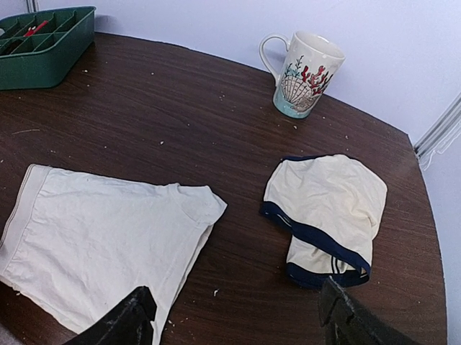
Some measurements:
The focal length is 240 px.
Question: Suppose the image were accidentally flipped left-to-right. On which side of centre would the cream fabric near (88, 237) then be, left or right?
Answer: right

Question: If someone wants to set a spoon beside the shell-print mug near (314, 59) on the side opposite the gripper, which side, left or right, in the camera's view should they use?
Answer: right

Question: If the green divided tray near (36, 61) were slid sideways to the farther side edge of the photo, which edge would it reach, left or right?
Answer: right

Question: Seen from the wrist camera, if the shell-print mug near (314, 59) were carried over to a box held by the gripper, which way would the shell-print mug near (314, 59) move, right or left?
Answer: left

